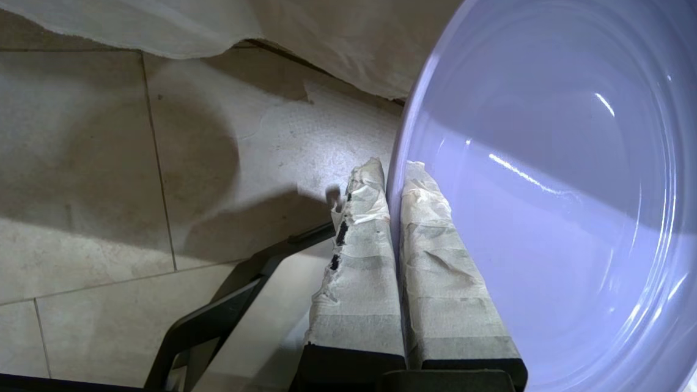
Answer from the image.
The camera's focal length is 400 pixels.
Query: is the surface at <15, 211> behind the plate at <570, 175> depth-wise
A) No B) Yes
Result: B
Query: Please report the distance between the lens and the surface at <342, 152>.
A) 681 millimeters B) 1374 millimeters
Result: A
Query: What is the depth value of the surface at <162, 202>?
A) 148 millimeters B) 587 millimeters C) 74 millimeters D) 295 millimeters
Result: B
